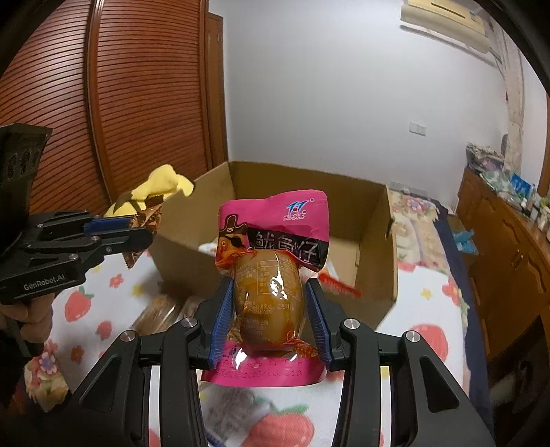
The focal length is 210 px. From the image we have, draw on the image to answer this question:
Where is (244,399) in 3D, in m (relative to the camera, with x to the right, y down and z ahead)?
(-0.024, 0.181, 0.168)

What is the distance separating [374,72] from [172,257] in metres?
2.020

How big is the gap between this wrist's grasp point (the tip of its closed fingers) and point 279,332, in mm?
43

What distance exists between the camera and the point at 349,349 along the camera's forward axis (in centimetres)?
6.6

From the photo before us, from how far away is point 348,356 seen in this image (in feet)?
0.209

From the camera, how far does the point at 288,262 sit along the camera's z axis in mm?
109

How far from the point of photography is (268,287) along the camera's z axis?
0.095 m

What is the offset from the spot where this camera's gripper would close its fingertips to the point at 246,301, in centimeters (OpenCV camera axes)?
(-1.1, -0.1, -3.3)

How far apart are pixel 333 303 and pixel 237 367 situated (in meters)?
0.056

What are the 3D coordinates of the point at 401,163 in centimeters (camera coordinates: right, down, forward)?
(124.8, -60.3, 163.7)

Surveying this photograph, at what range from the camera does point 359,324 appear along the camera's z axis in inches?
2.93

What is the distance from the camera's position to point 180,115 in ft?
3.184

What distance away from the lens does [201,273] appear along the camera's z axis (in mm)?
226

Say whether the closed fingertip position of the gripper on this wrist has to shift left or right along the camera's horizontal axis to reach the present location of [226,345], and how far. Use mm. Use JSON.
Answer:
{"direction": "left", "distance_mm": 23}

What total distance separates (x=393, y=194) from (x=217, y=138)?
1813 millimetres

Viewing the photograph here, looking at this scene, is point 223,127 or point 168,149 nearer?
point 168,149

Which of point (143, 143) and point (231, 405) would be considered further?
point (143, 143)

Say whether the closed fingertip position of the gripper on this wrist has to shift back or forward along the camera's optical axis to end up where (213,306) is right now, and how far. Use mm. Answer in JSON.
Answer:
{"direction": "back", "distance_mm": 40}

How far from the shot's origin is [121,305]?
269 millimetres

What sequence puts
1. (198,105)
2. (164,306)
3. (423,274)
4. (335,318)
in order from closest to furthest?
(335,318) < (164,306) < (423,274) < (198,105)

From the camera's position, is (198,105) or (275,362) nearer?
(275,362)

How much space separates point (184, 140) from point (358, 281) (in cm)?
113.6

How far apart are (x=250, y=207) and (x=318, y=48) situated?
2.067 meters

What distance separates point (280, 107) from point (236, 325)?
2140 millimetres

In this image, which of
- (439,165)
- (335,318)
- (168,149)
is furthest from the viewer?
(439,165)

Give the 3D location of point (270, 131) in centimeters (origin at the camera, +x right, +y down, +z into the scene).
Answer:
(2.2, -99.6, 203.5)

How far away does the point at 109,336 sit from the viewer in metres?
0.221
